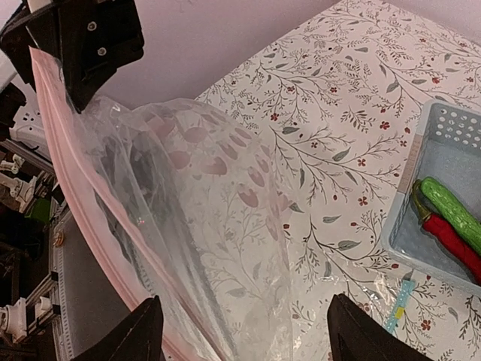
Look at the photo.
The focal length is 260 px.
How far ahead of the fingertips, along the approach axis, is the pale blue basket at (445, 153)? (Unit: centimetres) Digits only.
Answer: 21.6
Looking at the gripper, is the red chili at (434, 225) off to its left or its right?
Answer: right
Say whether the arm needs to shift left or right to align with the pale blue basket at (445, 153).
Answer: right
How far in front of the tool tip does the red chili at (434, 225) sit along the approach axis, ignoring sideways offset? (Unit: centimetres) Digits only.
Answer: 14.0
Which way should the end effector shift to line up with the dark green vegetable at (449, 207), left or right?
Answer: right
How far past the fingertips, in the pointing direction, is the dark green vegetable at (449, 207)? (Unit: centimetres) Digits only.
Answer: 13.8
